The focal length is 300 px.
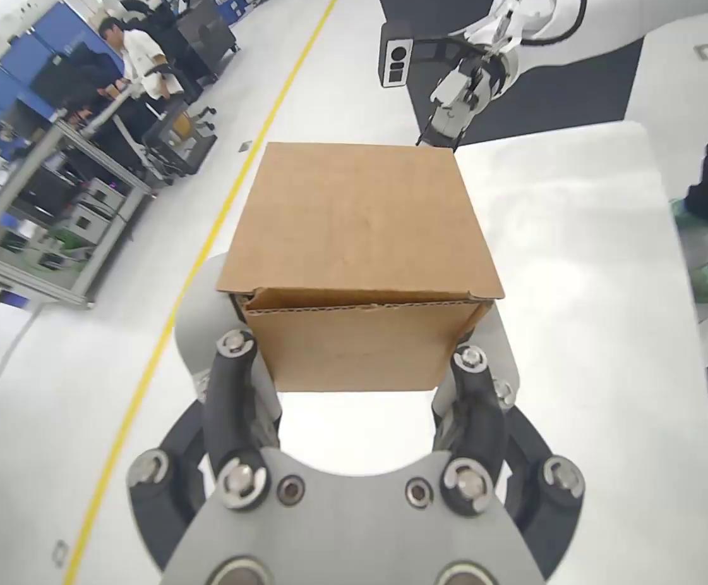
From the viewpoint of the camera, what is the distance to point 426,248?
0.314 ft

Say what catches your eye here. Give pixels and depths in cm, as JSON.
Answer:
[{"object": "carton", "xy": [363, 225], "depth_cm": 10.1}]

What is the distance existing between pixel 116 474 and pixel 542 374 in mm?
2084

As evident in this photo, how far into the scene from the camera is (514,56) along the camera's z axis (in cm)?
33.3

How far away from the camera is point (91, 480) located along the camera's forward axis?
161.0cm

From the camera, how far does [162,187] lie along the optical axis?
9.422ft

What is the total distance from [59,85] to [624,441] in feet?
11.61

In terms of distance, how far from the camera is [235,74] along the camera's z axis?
3484 millimetres

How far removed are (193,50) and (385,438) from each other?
184.29 inches

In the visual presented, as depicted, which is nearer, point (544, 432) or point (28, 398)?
point (544, 432)

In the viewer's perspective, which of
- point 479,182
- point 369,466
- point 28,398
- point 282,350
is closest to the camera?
point 282,350

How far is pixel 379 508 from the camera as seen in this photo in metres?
0.06

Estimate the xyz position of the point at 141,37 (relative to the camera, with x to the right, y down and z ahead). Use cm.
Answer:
(-191.8, -228.1, 244.1)

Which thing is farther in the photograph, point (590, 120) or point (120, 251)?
point (120, 251)

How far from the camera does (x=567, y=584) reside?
310mm

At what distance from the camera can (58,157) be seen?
253.2 cm

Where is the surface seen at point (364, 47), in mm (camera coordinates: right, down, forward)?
(91, -2095, 2440)

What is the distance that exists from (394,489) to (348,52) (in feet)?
10.74
